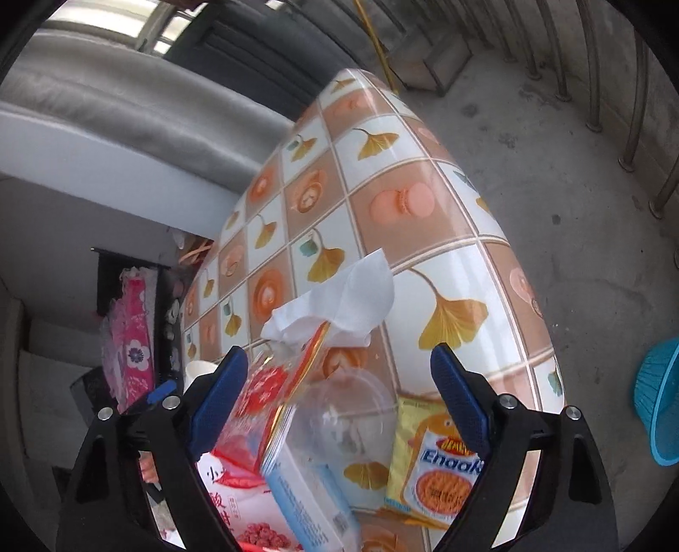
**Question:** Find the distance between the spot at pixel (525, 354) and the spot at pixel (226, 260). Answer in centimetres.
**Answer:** About 43 cm, straight-line.

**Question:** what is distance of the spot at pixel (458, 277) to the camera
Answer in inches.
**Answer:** The spot at pixel (458, 277) sits about 6 in away.

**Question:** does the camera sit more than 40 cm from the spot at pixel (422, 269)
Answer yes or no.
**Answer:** No

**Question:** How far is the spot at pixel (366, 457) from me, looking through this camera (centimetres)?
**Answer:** It's about 17 cm away.

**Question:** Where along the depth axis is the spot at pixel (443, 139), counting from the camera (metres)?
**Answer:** 0.71 m or so.

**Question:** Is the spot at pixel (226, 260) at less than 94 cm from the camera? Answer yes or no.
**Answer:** Yes

